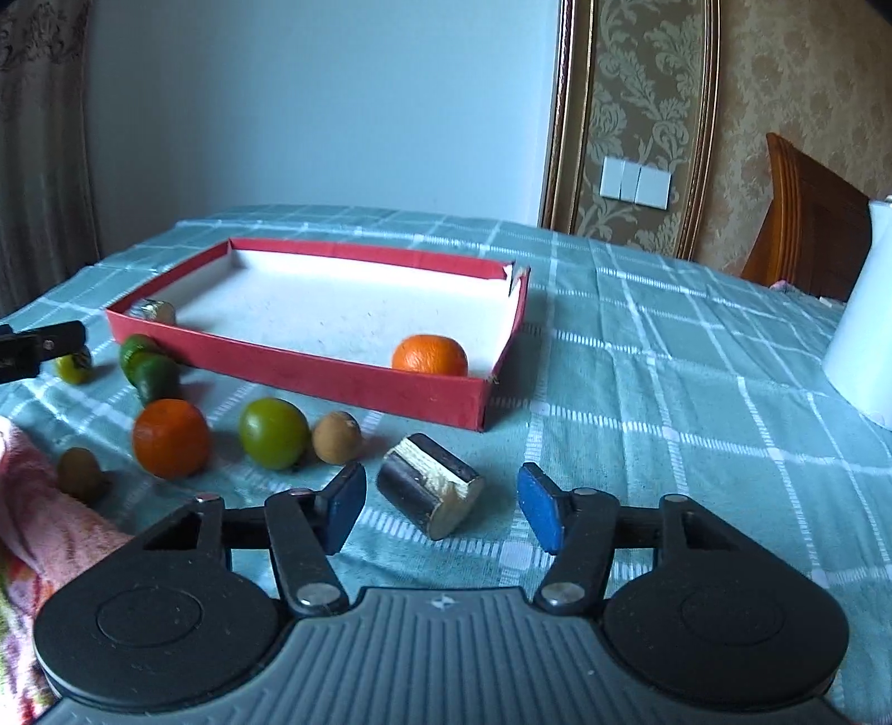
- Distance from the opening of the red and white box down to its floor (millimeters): 31
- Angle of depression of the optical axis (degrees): 32
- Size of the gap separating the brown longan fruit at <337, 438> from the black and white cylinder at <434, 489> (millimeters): 29
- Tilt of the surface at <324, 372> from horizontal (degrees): 83
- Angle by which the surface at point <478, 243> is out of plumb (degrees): 90
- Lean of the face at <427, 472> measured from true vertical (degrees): 73
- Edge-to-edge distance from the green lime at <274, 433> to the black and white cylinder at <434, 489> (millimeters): 42
